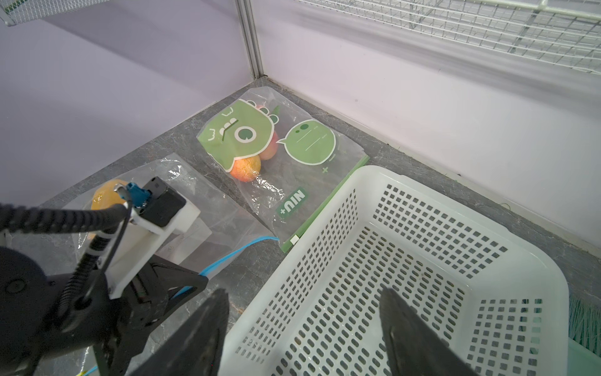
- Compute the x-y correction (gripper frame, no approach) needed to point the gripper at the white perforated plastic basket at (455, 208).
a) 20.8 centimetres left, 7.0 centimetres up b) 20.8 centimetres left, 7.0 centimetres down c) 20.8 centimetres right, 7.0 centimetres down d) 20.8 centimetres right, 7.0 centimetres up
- c
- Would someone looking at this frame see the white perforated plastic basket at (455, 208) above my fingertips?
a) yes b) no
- a
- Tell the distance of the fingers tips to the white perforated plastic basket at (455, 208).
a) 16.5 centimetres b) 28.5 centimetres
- b
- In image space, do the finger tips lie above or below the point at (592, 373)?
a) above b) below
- a
